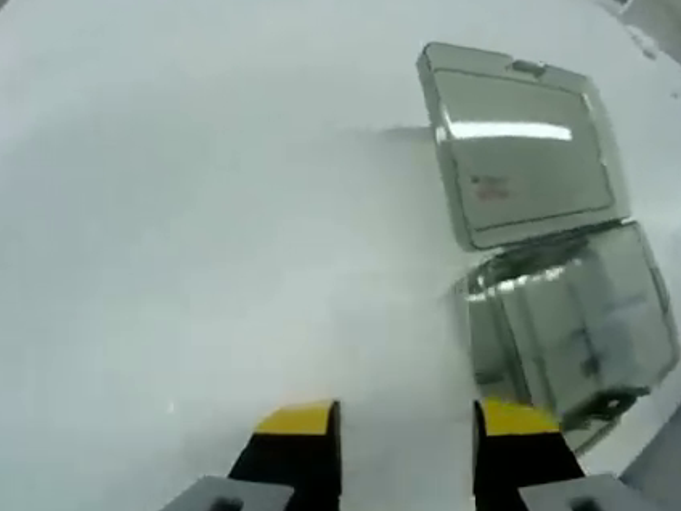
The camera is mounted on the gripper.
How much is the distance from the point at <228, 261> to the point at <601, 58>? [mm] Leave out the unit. 639
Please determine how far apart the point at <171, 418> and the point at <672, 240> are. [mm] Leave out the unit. 500
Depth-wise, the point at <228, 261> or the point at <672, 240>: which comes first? point at <228, 261>
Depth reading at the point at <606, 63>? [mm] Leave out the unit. 384
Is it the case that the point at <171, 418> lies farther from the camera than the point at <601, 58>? Nope
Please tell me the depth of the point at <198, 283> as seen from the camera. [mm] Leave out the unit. 171
